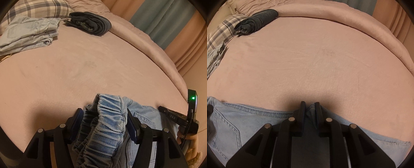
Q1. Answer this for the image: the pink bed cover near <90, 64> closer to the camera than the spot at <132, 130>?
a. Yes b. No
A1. b. No

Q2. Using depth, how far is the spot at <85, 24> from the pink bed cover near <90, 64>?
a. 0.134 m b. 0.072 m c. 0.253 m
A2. c. 0.253 m

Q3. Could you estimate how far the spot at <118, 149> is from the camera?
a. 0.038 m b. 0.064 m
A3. b. 0.064 m

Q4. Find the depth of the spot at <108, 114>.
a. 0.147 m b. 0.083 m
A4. b. 0.083 m

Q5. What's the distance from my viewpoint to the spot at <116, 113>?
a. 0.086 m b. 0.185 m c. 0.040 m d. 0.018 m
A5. a. 0.086 m

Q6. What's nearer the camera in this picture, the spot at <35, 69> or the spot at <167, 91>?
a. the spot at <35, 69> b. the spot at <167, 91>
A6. a. the spot at <35, 69>

